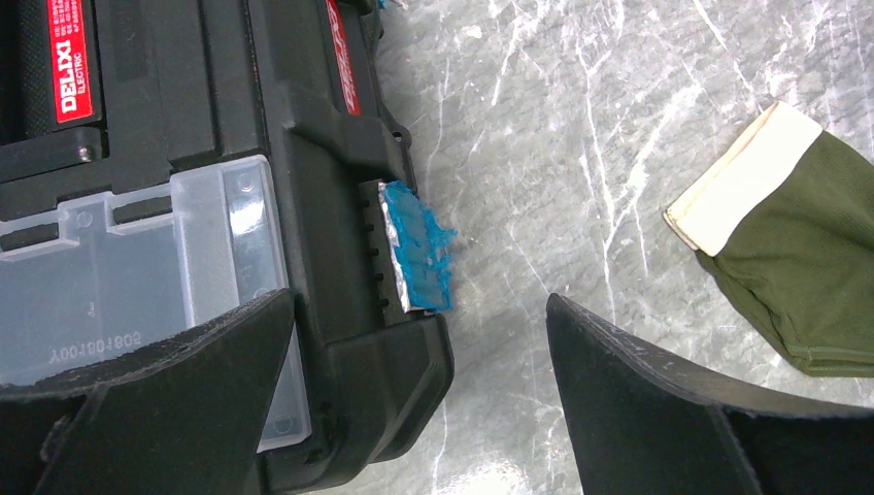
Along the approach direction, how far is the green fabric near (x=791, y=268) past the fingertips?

11.7 centimetres

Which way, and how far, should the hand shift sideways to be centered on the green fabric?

right 26.8 centimetres

